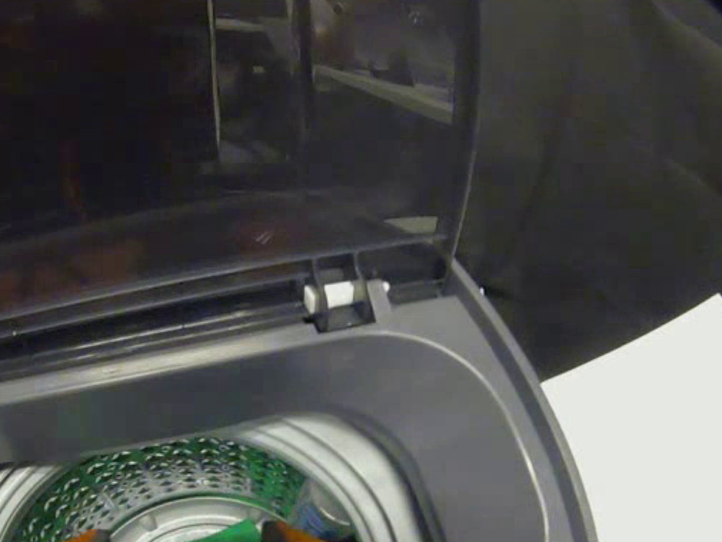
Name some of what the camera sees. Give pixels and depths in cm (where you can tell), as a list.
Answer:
- drum (157, 492)
- washer (172, 392): 20.7 cm

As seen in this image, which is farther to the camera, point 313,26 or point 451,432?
point 451,432

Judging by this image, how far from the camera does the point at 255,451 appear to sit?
264 mm

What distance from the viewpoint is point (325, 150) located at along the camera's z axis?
7.63 inches

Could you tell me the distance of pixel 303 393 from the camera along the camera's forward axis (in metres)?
0.248

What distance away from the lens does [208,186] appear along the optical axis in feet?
0.593

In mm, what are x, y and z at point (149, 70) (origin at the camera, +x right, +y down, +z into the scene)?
(-64, -84, 139)

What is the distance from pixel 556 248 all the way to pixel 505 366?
83.4cm

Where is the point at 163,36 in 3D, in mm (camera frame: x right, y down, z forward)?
(-55, -95, 132)

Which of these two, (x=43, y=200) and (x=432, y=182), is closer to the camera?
(x=43, y=200)

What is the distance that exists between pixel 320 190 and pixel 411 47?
0.281 feet

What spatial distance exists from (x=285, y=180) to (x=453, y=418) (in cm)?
15.7

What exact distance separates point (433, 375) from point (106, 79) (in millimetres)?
211

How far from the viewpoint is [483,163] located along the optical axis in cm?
90.8

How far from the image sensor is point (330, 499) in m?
0.266

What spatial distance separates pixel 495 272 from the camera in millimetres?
1088

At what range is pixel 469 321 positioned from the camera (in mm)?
249

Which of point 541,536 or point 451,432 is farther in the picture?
point 451,432
